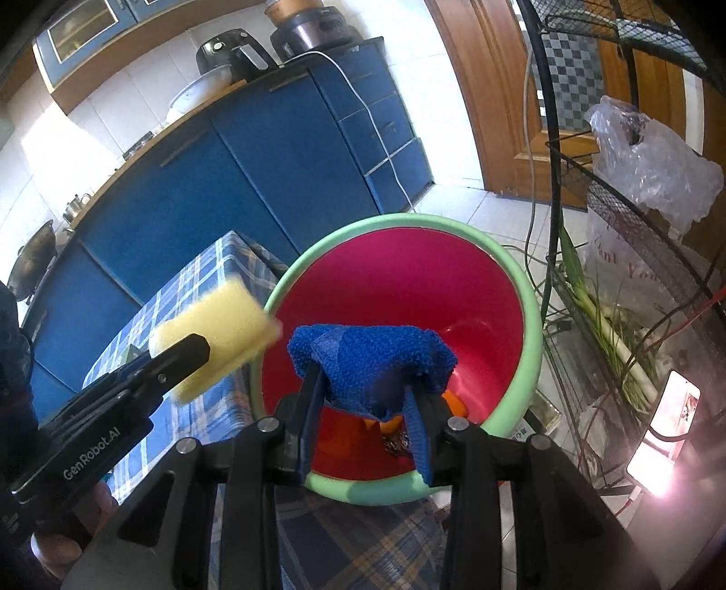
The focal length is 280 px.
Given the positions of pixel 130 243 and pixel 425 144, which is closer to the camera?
pixel 130 243

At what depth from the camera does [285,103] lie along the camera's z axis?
67.6 centimetres

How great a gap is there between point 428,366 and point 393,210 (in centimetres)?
114.5

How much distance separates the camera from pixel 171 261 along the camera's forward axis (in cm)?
62.0

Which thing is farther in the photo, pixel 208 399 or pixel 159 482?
pixel 208 399

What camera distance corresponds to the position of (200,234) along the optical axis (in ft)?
2.158

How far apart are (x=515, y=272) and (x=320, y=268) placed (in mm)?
192

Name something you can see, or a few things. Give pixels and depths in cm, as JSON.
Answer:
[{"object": "sponge", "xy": [213, 336], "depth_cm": 15.3}, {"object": "blue cloth", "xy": [372, 359], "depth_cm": 9.6}]

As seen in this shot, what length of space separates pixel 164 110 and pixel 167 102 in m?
0.040

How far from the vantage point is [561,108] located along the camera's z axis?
56.5 centimetres

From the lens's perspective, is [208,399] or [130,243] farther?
[130,243]

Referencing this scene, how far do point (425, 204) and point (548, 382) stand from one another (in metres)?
0.948

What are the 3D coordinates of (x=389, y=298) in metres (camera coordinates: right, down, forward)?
(0.035, -0.002, 0.330)

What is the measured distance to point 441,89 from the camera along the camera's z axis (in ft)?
2.745

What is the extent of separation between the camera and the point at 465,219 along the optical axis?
3.434 ft

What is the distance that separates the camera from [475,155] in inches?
39.75

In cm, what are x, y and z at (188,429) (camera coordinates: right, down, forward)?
(-13.8, 10.4, 17.6)

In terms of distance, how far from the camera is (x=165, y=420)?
0.195 m
